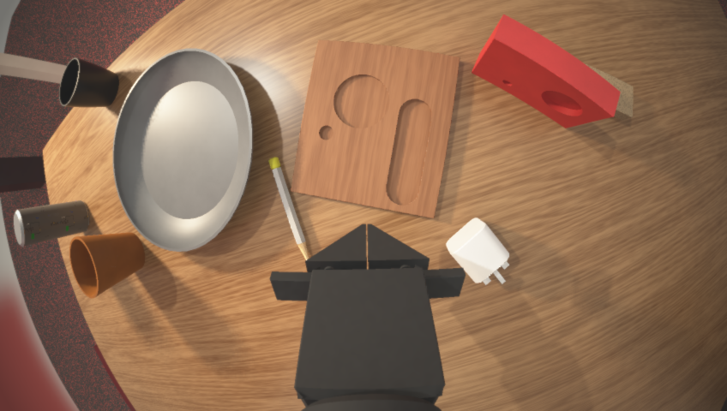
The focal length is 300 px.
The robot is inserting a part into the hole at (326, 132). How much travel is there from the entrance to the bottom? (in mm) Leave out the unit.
4
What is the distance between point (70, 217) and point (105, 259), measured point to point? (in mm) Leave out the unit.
164
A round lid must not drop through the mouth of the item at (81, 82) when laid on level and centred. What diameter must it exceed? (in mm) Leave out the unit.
63
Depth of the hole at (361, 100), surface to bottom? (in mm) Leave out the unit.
3
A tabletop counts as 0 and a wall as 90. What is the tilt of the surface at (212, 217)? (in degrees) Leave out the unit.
31
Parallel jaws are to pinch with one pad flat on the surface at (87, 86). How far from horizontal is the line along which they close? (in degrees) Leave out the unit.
3
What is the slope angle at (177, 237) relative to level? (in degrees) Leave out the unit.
41
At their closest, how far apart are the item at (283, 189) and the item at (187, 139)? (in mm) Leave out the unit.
17
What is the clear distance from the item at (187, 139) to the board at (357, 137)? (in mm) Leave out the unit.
39
